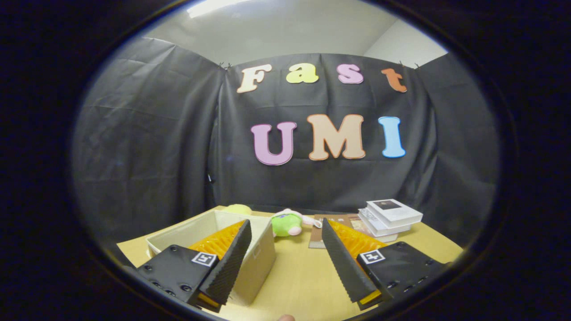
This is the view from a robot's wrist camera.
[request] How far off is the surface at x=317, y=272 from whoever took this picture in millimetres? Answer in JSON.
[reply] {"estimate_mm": 293}
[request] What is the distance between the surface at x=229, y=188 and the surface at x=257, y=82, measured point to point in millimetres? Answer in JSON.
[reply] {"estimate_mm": 1004}
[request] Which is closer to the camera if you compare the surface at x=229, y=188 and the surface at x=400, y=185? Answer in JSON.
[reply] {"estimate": "surface at x=400, y=185"}
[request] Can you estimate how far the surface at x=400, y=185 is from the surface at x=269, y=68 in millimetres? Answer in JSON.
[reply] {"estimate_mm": 1460}
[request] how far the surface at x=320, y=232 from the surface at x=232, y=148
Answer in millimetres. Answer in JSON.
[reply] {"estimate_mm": 880}
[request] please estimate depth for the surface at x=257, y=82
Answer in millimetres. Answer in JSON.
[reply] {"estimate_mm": 1002}
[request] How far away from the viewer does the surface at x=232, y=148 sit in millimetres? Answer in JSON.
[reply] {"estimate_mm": 1028}
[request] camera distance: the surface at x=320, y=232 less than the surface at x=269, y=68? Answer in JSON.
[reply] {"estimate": true}
